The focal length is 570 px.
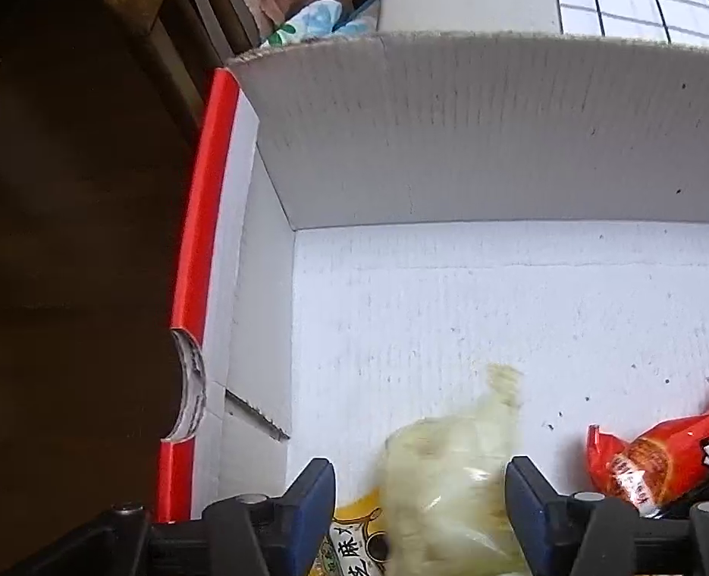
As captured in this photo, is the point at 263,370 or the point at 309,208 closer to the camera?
the point at 263,370

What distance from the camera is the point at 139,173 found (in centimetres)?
126.4

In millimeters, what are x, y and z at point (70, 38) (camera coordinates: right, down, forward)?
(-953, -832, 1580)

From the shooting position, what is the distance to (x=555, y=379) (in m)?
0.226

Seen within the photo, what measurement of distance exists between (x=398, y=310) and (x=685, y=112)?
0.146 metres

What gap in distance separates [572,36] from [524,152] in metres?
0.059

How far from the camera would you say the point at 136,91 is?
4.567ft

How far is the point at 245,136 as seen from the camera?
181mm

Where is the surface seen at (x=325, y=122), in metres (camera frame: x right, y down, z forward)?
(-0.011, -0.061, 0.203)

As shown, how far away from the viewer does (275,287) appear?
22.8cm

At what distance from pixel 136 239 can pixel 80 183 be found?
0.276 m

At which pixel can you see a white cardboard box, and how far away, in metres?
(503,149), 0.213 metres

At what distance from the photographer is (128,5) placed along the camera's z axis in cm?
39.3

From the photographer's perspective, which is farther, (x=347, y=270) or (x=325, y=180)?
(x=347, y=270)

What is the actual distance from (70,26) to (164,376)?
135.6cm

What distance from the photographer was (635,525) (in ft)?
0.273

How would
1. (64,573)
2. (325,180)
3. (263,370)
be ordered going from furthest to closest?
(325,180) > (263,370) > (64,573)

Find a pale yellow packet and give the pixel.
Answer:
(450,498)

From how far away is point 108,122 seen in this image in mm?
1360
